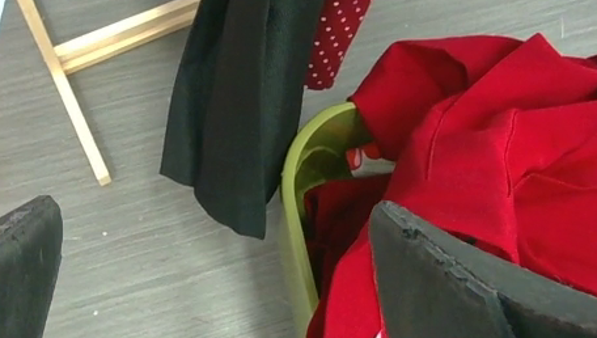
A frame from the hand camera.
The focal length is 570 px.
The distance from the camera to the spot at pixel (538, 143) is 14.6 inches.
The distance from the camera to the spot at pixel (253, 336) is 20.9 inches.
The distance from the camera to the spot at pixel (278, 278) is 21.7 inches.
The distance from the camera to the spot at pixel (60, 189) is 21.2 inches.
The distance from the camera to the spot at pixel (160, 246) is 21.3 inches.
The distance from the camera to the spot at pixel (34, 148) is 21.5 inches.
